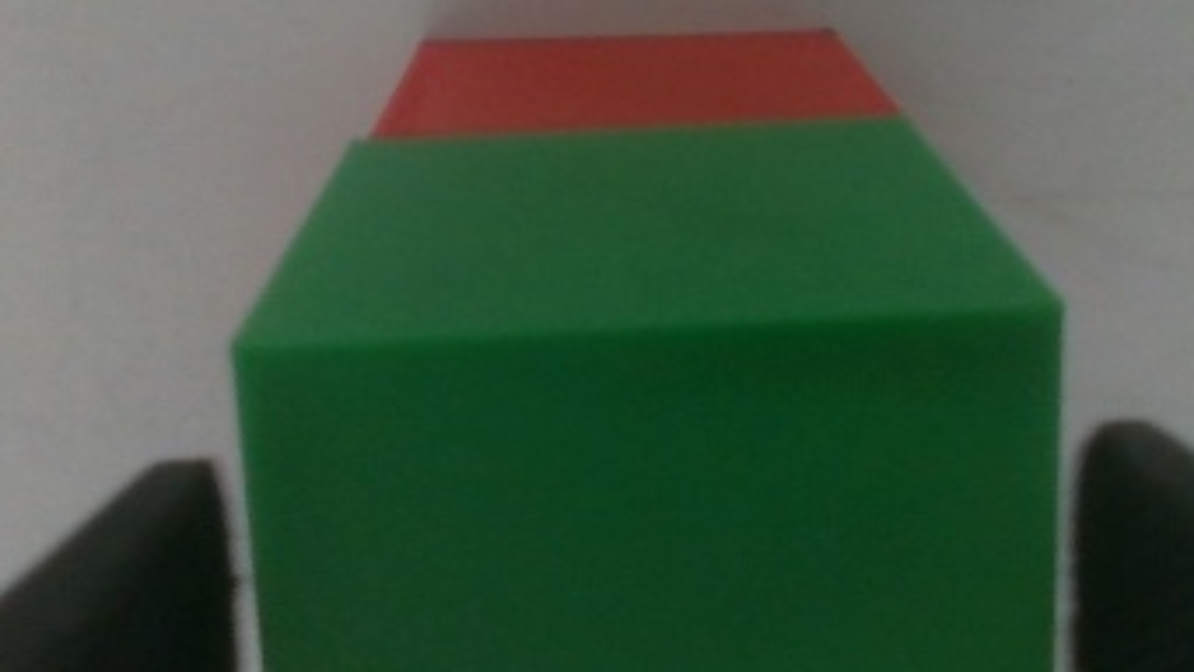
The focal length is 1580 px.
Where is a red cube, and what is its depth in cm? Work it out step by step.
Location: (628, 85)
Edge pixels: (396, 90), (868, 77)
Apparent size = √((868 - 396)² + (90 - 77)²) = 472 px
Physical size ≈ 5.1 cm
Distance = focal length · physical size / apparent size = 1580 · 5.1 / 472 = 17.1 cm
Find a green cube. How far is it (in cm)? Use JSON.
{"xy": [656, 446], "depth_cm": 9.9}
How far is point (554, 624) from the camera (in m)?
0.100
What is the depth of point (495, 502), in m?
0.099
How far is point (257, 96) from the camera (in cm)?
18.6
